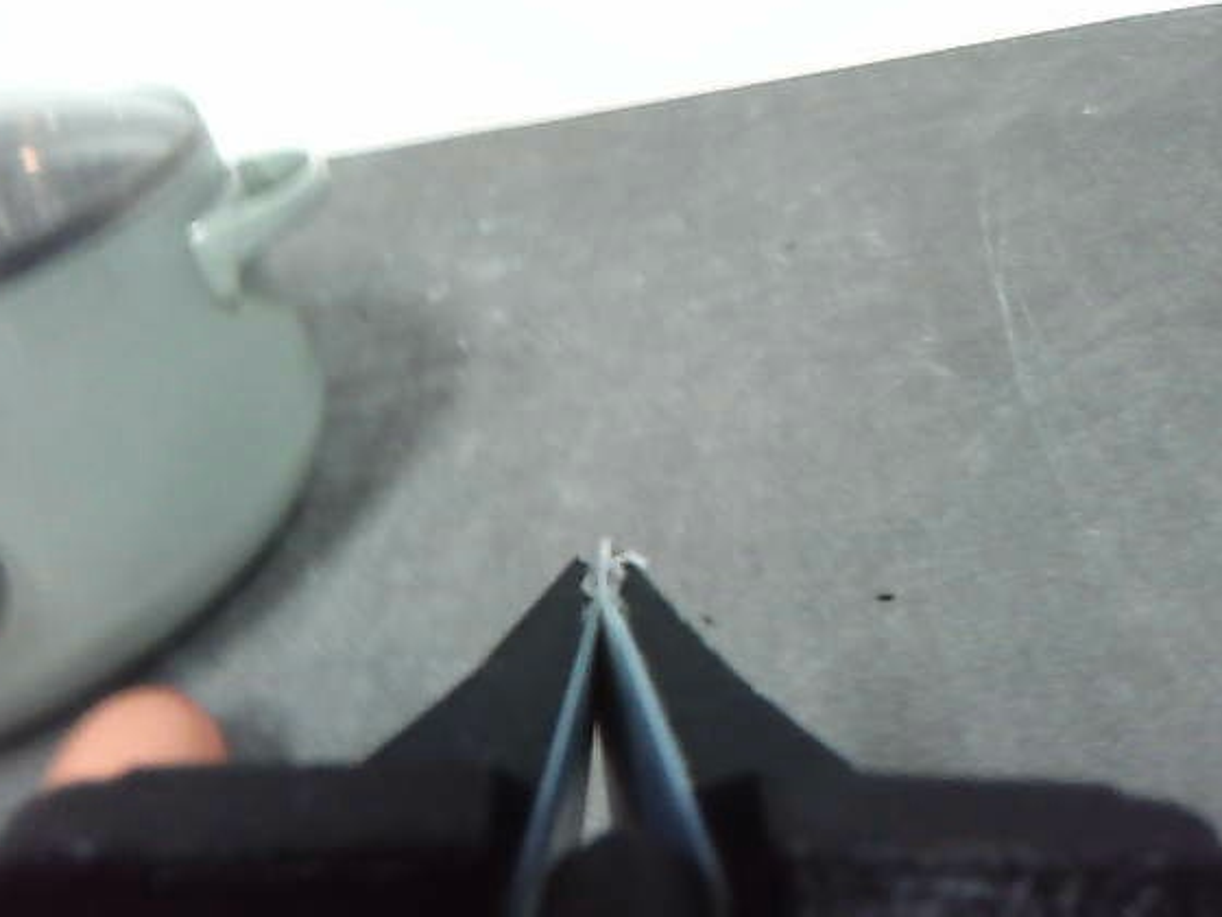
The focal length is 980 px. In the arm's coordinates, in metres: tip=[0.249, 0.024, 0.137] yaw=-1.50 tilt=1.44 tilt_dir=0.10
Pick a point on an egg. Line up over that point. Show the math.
Egg: pixel (138, 736)
Spot straight below the gripper: below the image
Offset right in the image ≈ -0.135 m
Offset up in the image ≈ 0.070 m
Image right, in the arm's axes = (cos(yaw), sin(yaw)) = (cos(-1.50), sin(-1.50)) = (0.071, -0.997)
Image up, in the arm's axes = (-sin(yaw), cos(yaw)) = (0.997, 0.071)
Move = offset right * image right + offset up * image up = -0.135 * (0.071, -0.997) + 0.070 * (0.997, 0.071) = (0.060, 0.140) m
New position = tip + move = (0.249, 0.024) + (0.060, 0.140) = (0.309, 0.164) m
Distance to move = sqrt(0.060^2 + 0.140^2) = 0.152 m
Lined up before moving (within 0.02 m)? 0.152 >= 0.02, so no
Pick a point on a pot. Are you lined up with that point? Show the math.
Pot: pixel (94, 418)
Spot straight below the gripper: below the image
Offset right in the image ≈ -0.149 m
Offset up in the image ≈ 0.131 m
Image right, in the arm's axes = (cos(yaw), sin(yaw)) = (cos(-1.50), sin(-1.50)) = (0.071, -0.997)
Image up, in the arm's axes = (-sin(yaw), cos(yaw)) = (0.997, 0.071)
Move = offset right * image right + offset up * image up = -0.149 * (0.071, -0.997) + 0.131 * (0.997, 0.071) = (0.120, 0.158) m
New position = tip + move = (0.249, 0.024) + (0.120, 0.158) = (0.369, 0.182) m
Distance to move = sqrt(0.120^2 + 0.158^2) = 0.198 m
Lined up (within 0.02 m)? 0.198 >= 0.02, so no
